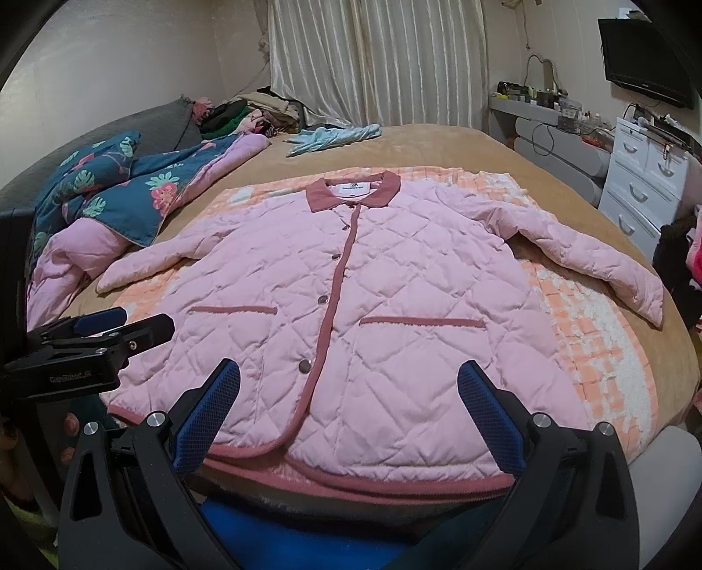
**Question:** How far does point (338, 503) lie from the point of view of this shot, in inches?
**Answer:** 7.6

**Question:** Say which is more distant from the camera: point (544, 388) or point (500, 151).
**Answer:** point (500, 151)

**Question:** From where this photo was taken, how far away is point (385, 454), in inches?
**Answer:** 7.4

